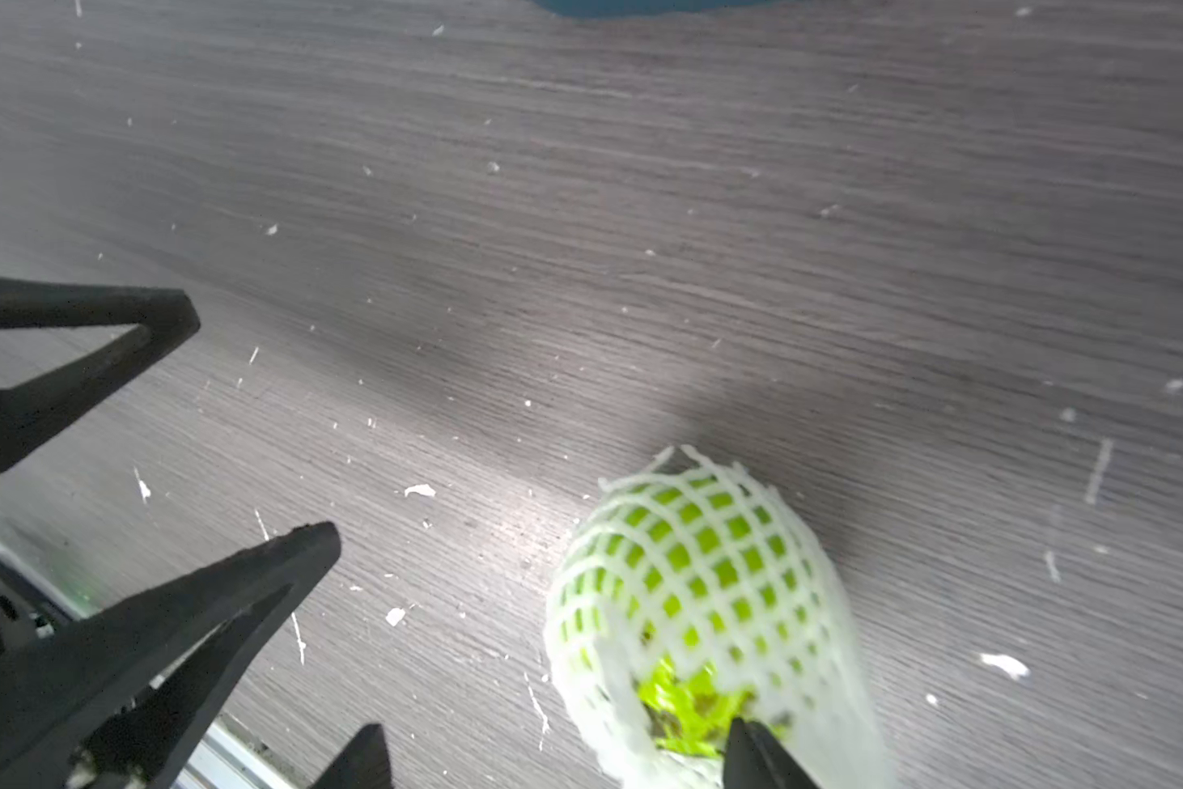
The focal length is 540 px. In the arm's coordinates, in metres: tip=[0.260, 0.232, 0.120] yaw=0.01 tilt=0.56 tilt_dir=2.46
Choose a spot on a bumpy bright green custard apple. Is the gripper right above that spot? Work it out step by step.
Bumpy bright green custard apple: pixel (697, 625)
Going straight down, the gripper lands at: (643, 646)
Gap right in the image ≈ 0.011 m
Gap up in the image ≈ 0.004 m
Image right, in the arm's axes = (cos(yaw), sin(yaw)) = (cos(0.01), sin(0.01)) = (1.000, 0.010)
Image up, in the arm's axes = (-sin(yaw), cos(yaw)) = (-0.010, 1.000)
Move = gap right · image right + gap up · image up = 0.011 · (1.000, 0.010) + 0.004 · (-0.010, 1.000) = (0.011, 0.004) m
Target = tip + move = (0.260, 0.232) + (0.011, 0.004) = (0.271, 0.236) m
Length of the move = √(0.011² + 0.004²) = 0.012 m
Lined up (within 0.02 m)? 0.012 < 0.02, so yes
